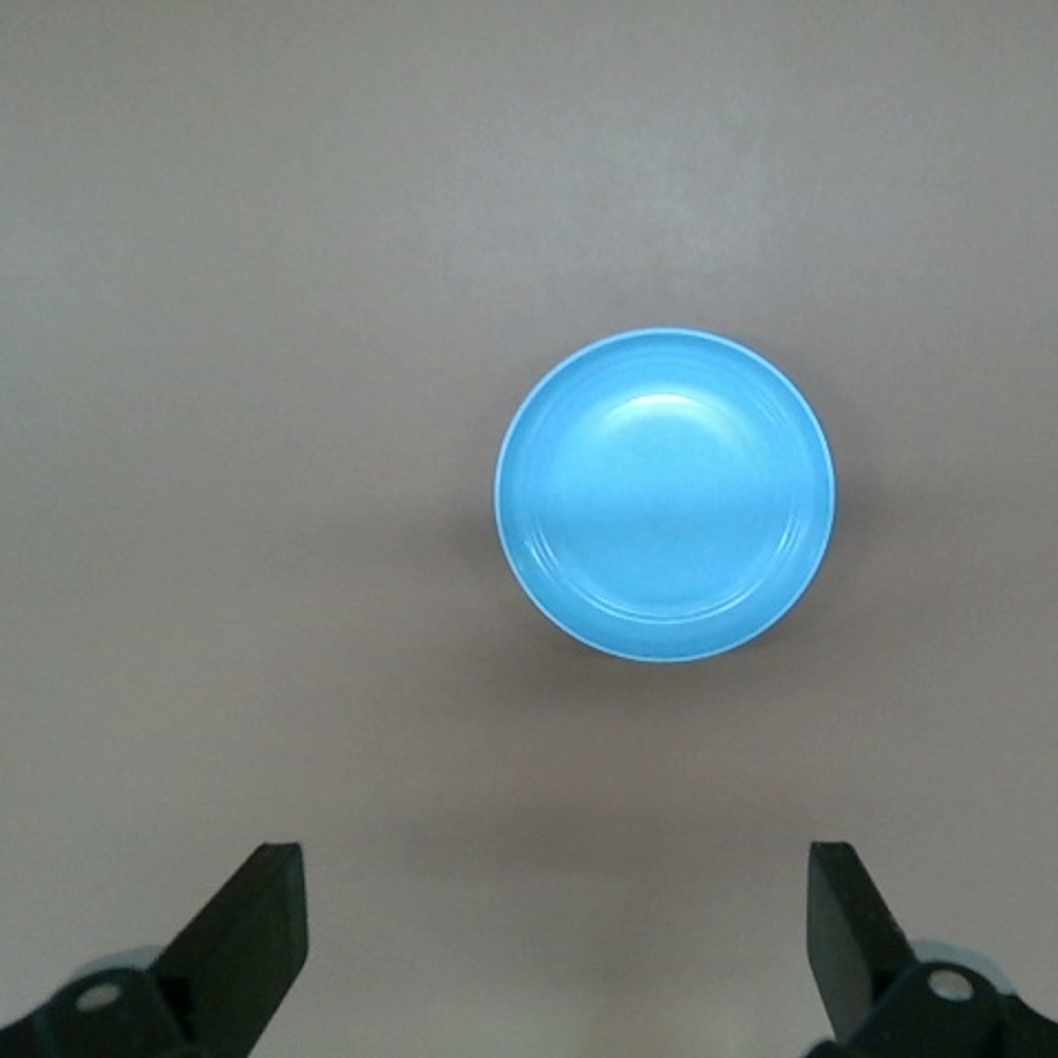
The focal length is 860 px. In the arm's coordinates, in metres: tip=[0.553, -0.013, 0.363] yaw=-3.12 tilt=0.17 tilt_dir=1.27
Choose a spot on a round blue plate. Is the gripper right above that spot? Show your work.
Round blue plate: pixel (666, 486)
Going straight down, the gripper lands at: (628, 491)
Error right in the image ≈ 0.023 m
Error up in the image ≈ 0.004 m
Image right, in the arm's axes = (cos(yaw), sin(yaw)) = (cos(-3.12), sin(-3.12)) = (-1.000, -0.022)
Image up, in the arm's axes = (-sin(yaw), cos(yaw)) = (0.022, -1.000)
Move = error right × image right + error up × image up = 0.023 × (-1.000, -0.022) + 0.004 × (0.022, -1.000) = (-0.023, -0.005) m
New position = tip + move = (0.553, -0.013) + (-0.023, -0.005) = (0.530, -0.018) m
Length of the move = √((-0.023)² + (-0.005)²) = 0.024 m
Lined up (within 0.02 m)? 0.024 ≥ 0.02, so no
